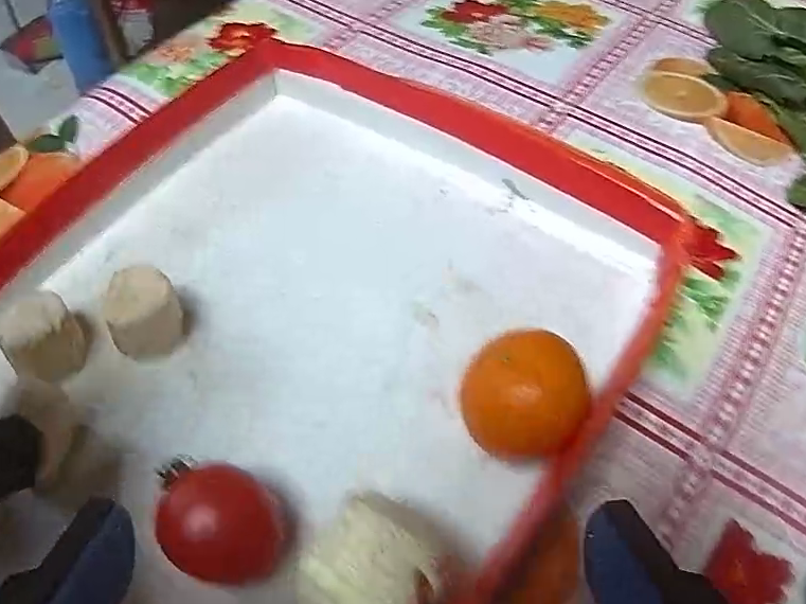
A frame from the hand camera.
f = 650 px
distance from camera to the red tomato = 15 cm
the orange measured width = 3 cm
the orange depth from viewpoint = 16 cm
